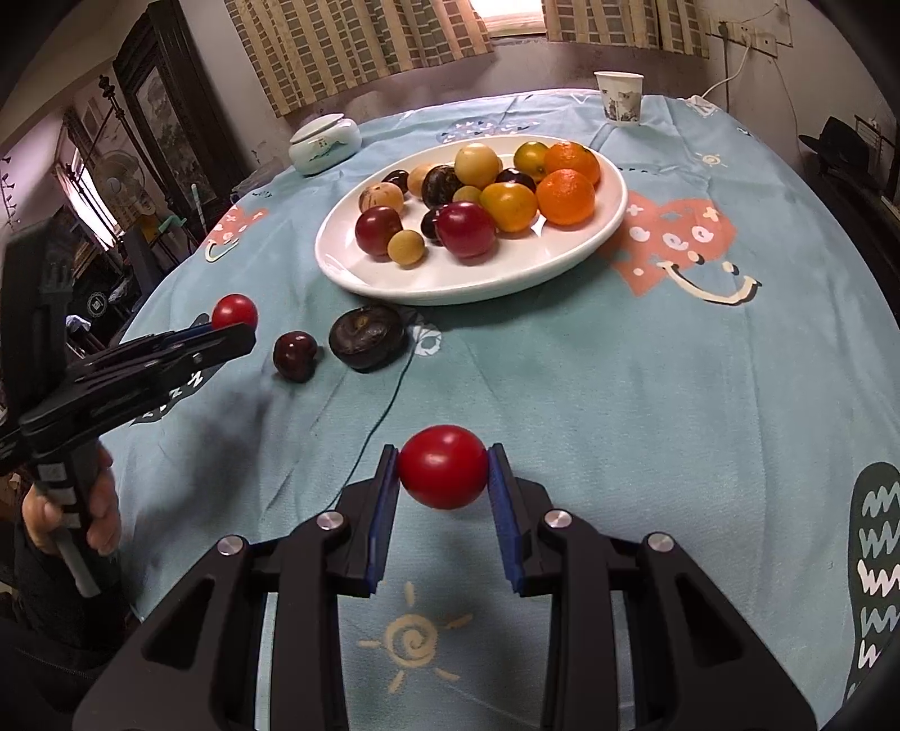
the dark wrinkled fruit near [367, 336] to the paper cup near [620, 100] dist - 469 millimeters
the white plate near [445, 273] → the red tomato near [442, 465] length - 159 millimeters
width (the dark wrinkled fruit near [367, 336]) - 44 millimeters
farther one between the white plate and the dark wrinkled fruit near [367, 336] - The white plate
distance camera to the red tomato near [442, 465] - 107 millimeters
